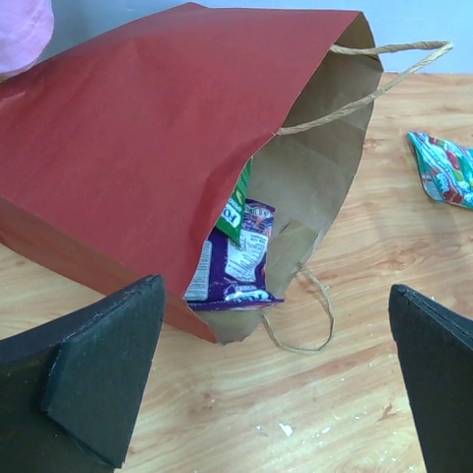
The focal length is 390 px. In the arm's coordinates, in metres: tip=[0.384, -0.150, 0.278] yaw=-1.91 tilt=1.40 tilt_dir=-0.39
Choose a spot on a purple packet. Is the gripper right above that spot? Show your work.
Purple packet: pixel (228, 281)
Where the gripper would land: (199, 389)
Gap right in the image ≈ 0.012 m
Gap up in the image ≈ 0.095 m
Image right, in the arm's axes = (cos(yaw), sin(yaw)) = (cos(-1.91), sin(-1.91)) = (-0.333, -0.943)
Image up, in the arm's axes = (-sin(yaw), cos(yaw)) = (0.943, -0.333)
Move = gap right × image right + gap up × image up = 0.012 × (-0.333, -0.943) + 0.095 × (0.943, -0.333) = (0.086, -0.043) m
New position = tip + move = (0.384, -0.150) + (0.086, -0.043) = (0.470, -0.193) m
Length of the move = √(0.086² + (-0.043)²) = 0.096 m
Lined up (within 0.02 m)? 0.096 ≥ 0.02, so no
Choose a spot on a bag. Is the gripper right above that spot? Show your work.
Bag: pixel (101, 160)
Where the gripper would land: (199, 389)
Gap right in the image ≈ -0.098 m
Gap up in the image ≈ 0.114 m
Image right, in the arm's axes = (cos(yaw), sin(yaw)) = (cos(-1.91), sin(-1.91)) = (-0.333, -0.943)
Image up, in the arm's axes = (-sin(yaw), cos(yaw)) = (0.943, -0.333)
Move = gap right × image right + gap up × image up = -0.098 × (-0.333, -0.943) + 0.114 × (0.943, -0.333) = (0.140, 0.054) m
New position = tip + move = (0.384, -0.150) + (0.140, 0.054) = (0.524, -0.096) m
Length of the move = √(0.140² + 0.054²) = 0.150 m
Lined up (within 0.02 m)? 0.150 ≥ 0.02, so no
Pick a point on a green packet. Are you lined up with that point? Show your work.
Green packet: pixel (230, 221)
Where the gripper would land: (199, 389)
Gap right in the image ≈ 0.006 m
Gap up in the image ≈ 0.156 m
Image right, in the arm's axes = (cos(yaw), sin(yaw)) = (cos(-1.91), sin(-1.91)) = (-0.333, -0.943)
Image up, in the arm's axes = (-sin(yaw), cos(yaw)) = (0.943, -0.333)
Move = gap right × image right + gap up × image up = 0.006 × (-0.333, -0.943) + 0.156 × (0.943, -0.333) = (0.145, -0.058) m
New position = tip + move = (0.384, -0.150) + (0.145, -0.058) = (0.529, -0.208) m
Length of the move = √(0.145² + (-0.058)²) = 0.156 m
Lined up (within 0.02 m)? 0.156 ≥ 0.02, so no
